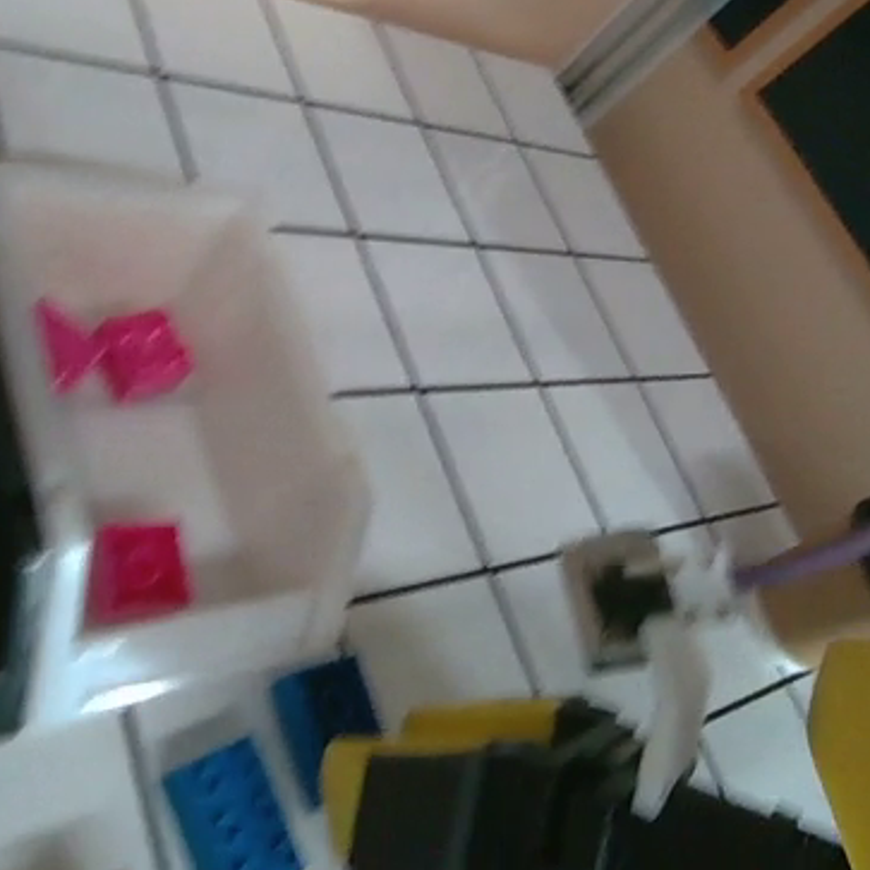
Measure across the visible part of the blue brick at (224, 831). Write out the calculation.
Real span ≈ 3.2 cm
Opposite edges: (188, 845), (280, 810)
Span in pixels = √((280 - 188)² + (845 - 810)²) = 98 px
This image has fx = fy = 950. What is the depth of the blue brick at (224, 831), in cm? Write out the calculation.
Distance from the camera = focal length × real span / span in pixels = 950 × 3.2 / 98 = 31.0 cm
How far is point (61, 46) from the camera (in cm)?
49.1
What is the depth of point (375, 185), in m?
0.579
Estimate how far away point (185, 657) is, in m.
0.316
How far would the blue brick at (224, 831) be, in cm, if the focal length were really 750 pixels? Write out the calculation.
Distance from the camera = focal length × real span / span in pixels = 750 × 3.2 / 98 = 24.5 cm
